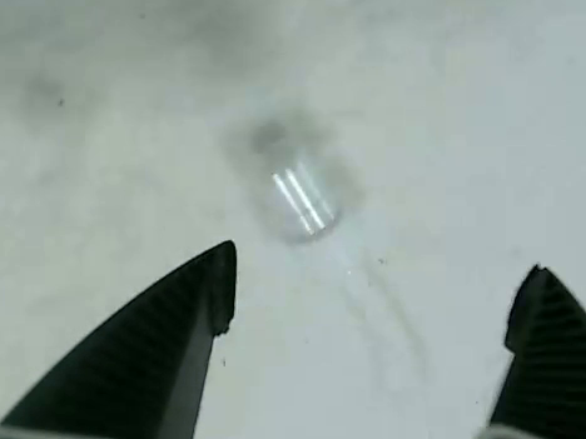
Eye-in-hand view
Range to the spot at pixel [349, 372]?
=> From where the picture was taken, the spot at pixel [349, 372] is about 24.5 cm away.
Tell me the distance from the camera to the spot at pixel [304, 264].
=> Measured from the camera, the spot at pixel [304, 264] is 21.6 cm away.
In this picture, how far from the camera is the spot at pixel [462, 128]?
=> The z-distance from the camera to the spot at pixel [462, 128] is 20.3 cm.
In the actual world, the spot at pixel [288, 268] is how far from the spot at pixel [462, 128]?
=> Going straight from the spot at pixel [288, 268] to the spot at pixel [462, 128] covers 8.1 cm.
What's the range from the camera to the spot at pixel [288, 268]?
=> The distance from the camera to the spot at pixel [288, 268] comes out to 21.5 cm.
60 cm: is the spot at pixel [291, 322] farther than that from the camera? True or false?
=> false
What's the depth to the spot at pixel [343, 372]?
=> The depth of the spot at pixel [343, 372] is 24.4 cm.
